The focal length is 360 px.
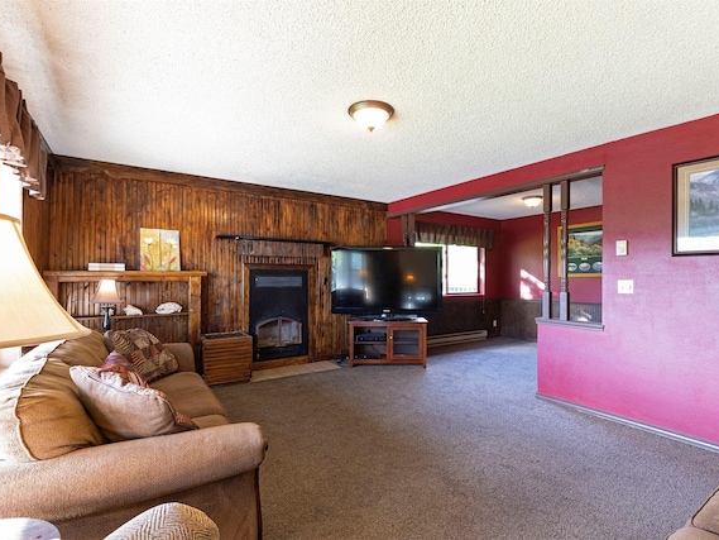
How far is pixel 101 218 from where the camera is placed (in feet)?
13.4

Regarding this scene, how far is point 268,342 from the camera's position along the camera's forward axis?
500 cm

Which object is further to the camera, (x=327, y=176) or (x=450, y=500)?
(x=327, y=176)

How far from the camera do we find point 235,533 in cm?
144

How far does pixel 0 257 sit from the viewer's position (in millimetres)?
845

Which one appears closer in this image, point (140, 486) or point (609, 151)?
point (140, 486)

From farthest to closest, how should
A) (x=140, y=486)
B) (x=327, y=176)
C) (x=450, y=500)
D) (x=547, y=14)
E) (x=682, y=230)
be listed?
(x=327, y=176) > (x=682, y=230) > (x=450, y=500) > (x=547, y=14) > (x=140, y=486)

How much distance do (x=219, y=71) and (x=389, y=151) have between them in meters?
1.75

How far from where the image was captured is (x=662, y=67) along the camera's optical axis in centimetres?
201

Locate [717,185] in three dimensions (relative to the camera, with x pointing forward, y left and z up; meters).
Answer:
(2.52, -2.59, 0.61)

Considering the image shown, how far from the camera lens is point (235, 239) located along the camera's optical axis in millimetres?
4721

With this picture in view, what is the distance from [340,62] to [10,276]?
182 cm

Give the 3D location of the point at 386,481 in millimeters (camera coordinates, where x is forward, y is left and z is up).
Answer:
(2181, -164, -1270)

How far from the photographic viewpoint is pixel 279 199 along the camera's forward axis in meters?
5.12

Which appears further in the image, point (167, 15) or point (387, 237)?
point (387, 237)

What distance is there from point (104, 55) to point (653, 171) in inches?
153

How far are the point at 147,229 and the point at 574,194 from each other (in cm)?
573

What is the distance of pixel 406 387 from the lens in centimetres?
403

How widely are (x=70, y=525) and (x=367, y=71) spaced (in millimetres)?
2383

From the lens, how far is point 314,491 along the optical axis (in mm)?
2105

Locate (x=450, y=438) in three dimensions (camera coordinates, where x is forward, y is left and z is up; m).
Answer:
(2.75, -0.70, -1.28)

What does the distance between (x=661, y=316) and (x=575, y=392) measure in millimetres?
1032

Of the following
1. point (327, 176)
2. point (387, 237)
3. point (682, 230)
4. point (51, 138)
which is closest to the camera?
point (682, 230)
